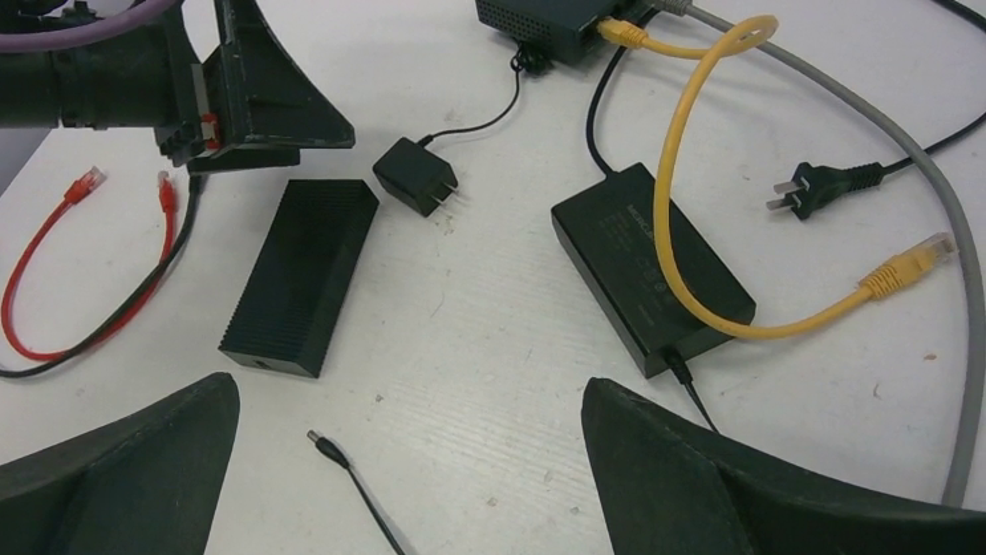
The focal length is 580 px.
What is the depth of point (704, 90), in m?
0.37
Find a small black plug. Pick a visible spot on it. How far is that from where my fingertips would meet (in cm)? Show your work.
Where the fingertips would meet: at (408, 388), depth ≈ 14.9 cm
Small black plug: at (414, 173), depth ≈ 39.2 cm
Ahead = object depth - fingertip depth = 39.2 - 14.9 = 24.3 cm
Right of the fingertips ≈ -0.1 cm
Down from the fingertips ≈ -11.6 cm
Straight-line distance = √(ahead² + right² + down²) = √(24.3² + (-0.1)² + (-11.6)²) = 26.9 cm
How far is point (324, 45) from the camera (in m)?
0.54
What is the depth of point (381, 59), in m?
0.50
